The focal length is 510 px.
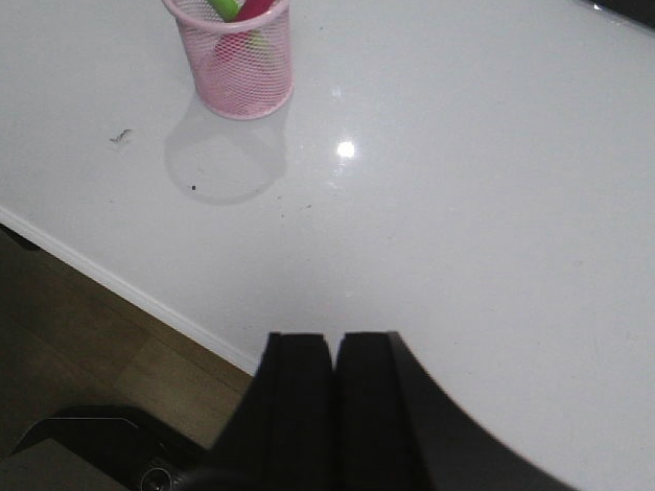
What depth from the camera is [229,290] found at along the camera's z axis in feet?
1.175

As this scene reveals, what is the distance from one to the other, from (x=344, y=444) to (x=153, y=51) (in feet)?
1.415

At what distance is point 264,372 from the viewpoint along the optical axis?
0.099m

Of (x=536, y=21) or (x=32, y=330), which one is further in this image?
(x=32, y=330)

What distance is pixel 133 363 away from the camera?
1.131m

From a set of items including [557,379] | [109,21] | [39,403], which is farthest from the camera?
[39,403]

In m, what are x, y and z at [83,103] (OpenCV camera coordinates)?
(-0.197, -0.114, 0.414)

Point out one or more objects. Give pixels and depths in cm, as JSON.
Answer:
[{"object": "holder", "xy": [234, 56], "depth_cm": 34.8}]

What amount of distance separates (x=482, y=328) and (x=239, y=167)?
8.39 inches

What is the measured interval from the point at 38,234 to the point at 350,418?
1.159ft

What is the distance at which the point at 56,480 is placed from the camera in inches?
33.18

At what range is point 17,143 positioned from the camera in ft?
1.305

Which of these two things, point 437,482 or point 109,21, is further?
point 109,21

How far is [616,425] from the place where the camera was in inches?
13.12

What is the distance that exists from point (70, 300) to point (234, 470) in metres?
1.246

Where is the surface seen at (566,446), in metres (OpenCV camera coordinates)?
(0.149, 0.125, 0.327)

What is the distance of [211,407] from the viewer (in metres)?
1.098

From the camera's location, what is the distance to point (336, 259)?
1.213ft
